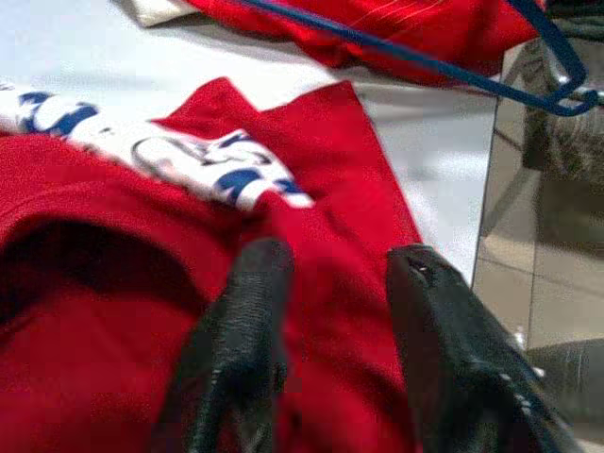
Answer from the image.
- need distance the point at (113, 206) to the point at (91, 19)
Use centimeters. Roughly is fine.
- 29 centimeters
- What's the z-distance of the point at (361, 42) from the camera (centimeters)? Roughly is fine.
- 25 centimeters
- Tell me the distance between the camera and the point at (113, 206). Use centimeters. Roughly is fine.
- 13 centimeters
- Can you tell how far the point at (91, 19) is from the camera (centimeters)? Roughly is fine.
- 33 centimeters
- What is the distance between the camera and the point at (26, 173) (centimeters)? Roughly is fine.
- 14 centimeters
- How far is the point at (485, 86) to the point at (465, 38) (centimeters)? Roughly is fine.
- 3 centimeters
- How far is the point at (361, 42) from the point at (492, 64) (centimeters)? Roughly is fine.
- 9 centimeters
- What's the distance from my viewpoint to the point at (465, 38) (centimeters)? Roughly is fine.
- 24 centimeters
